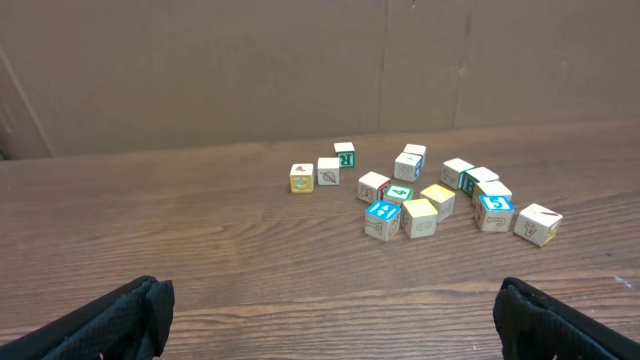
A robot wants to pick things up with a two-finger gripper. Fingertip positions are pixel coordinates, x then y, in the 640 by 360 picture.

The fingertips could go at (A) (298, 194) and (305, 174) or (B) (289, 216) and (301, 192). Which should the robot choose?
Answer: A

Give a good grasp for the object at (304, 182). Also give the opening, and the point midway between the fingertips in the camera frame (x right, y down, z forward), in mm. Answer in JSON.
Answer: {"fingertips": [[286, 181], [316, 191]], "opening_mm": 53, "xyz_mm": [-29, 8, 459]}

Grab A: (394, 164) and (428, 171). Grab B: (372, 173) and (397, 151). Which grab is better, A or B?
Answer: A

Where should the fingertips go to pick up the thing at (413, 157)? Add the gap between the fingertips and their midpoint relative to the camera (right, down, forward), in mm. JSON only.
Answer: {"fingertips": [[381, 170], [437, 167]], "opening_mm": 86, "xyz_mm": [133, -18, 490]}

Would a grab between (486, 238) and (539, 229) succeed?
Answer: No

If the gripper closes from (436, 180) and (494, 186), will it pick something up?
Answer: Yes

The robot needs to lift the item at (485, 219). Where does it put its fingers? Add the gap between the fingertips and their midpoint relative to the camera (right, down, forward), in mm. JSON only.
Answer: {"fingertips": [[453, 197], [515, 199]], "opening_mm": 77, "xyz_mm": [209, 22, 415]}

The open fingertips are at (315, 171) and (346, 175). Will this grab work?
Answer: Yes

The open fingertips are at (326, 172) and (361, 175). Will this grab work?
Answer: No

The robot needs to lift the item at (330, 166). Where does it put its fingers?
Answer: [[314, 167], [343, 188]]

